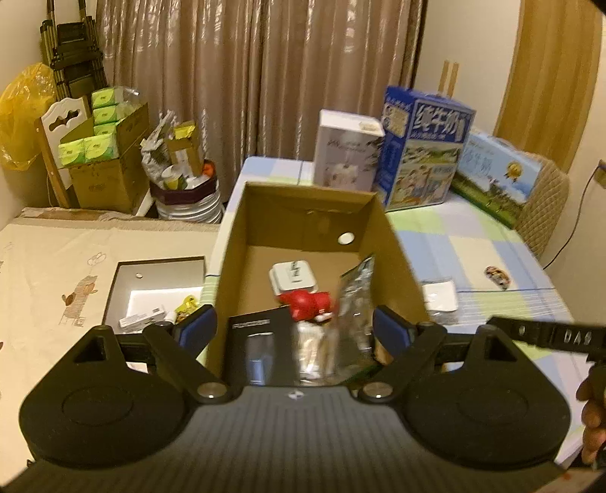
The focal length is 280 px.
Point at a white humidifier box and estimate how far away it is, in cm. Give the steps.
Position in the image: (347, 151)
Edge pixels: (315, 147), (379, 156)
Apparent size = √((379 − 315)² + (156 − 147)²) = 65 px
Real size ≈ 13.5 cm
Distance = focal length × real size ÷ apparent size = 280 × 13.5 ÷ 65 = 58.2 cm
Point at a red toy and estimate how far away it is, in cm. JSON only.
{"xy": [309, 301], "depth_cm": 37.5}
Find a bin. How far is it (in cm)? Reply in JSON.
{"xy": [186, 189], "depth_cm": 105.7}
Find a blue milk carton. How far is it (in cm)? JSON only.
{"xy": [420, 148], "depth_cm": 54.9}
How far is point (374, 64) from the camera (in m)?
1.29
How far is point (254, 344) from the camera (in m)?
0.30
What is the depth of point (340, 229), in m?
0.48
